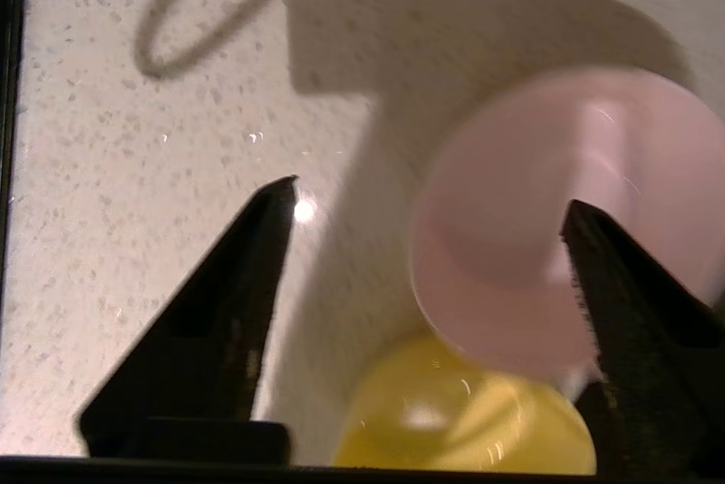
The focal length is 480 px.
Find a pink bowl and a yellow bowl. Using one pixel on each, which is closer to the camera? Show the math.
Pink bowl: at (576, 172), depth ≈ 21.6 cm
Yellow bowl: at (458, 417), depth ≈ 25.8 cm
Compare the depths: 21.6 < 25.8
Closer to the camera: pink bowl
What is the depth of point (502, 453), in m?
0.26
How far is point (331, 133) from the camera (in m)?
0.20
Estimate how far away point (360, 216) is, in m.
0.21
